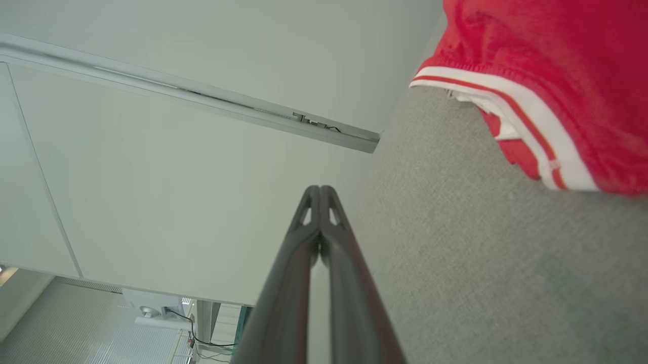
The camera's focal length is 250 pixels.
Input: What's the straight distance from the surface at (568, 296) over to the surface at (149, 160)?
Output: about 955 mm
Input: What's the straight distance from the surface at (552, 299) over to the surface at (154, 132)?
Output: about 893 mm
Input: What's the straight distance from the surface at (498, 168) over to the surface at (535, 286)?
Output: about 77 mm
